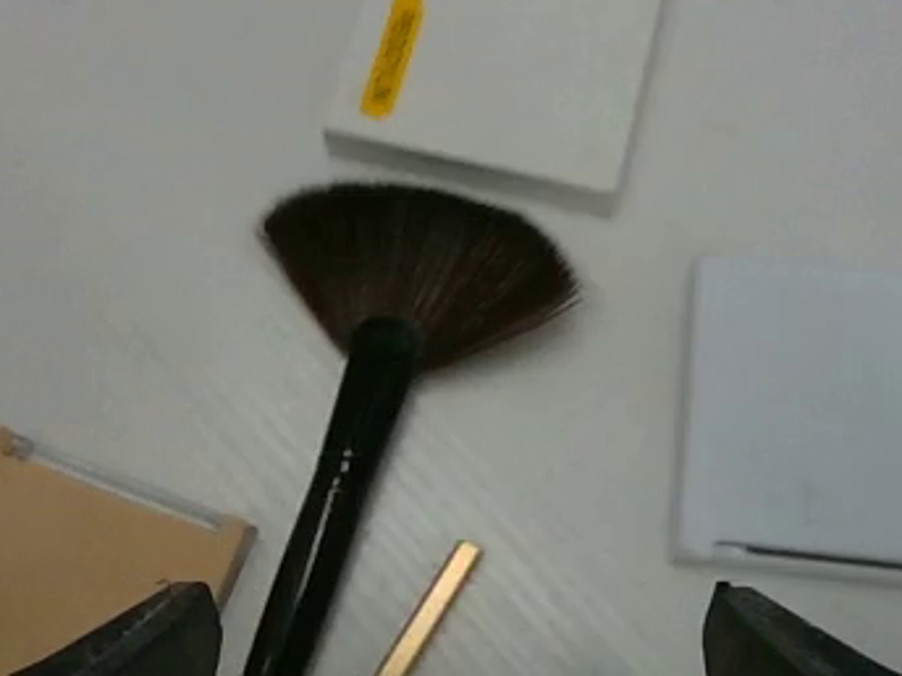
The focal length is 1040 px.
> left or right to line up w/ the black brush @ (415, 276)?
left
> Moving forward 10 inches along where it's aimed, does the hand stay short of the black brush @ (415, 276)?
nope
